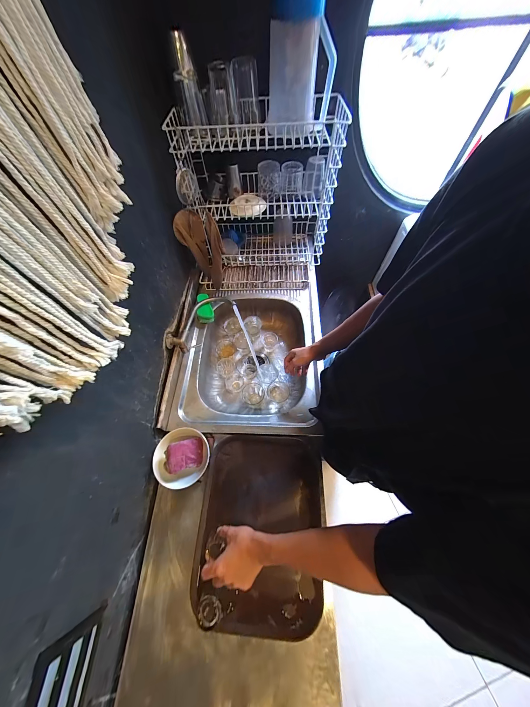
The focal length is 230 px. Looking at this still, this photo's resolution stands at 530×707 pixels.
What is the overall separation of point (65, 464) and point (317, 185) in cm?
111.9

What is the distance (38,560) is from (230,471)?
1.308ft

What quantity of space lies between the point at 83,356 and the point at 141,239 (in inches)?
15.65

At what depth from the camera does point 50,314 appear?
266 mm

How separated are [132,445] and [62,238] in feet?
1.47

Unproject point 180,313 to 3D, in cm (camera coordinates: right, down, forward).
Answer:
(-29.8, -14.0, 79.9)

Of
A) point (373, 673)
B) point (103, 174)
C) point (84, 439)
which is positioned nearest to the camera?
point (103, 174)

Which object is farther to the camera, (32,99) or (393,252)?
(393,252)

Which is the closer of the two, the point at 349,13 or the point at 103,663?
the point at 103,663

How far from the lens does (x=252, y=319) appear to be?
3.063ft

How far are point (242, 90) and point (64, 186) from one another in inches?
26.79

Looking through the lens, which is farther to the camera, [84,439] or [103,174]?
[84,439]

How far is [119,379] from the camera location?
19.34 inches

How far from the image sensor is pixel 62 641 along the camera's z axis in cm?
35.7

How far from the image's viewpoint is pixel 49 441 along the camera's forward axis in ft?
1.10

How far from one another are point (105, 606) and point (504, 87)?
66.60 inches

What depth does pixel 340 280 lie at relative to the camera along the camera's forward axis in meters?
1.17

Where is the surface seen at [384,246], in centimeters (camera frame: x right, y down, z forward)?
(55.8, -49.9, 106.2)

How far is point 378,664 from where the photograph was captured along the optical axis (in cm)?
108.8

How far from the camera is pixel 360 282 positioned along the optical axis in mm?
1235

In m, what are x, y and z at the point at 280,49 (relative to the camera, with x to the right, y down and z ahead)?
(0.039, -0.747, 0.558)

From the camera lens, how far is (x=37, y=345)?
27.0cm

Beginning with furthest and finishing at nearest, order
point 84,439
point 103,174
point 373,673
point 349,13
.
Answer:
point 373,673 > point 349,13 > point 84,439 > point 103,174
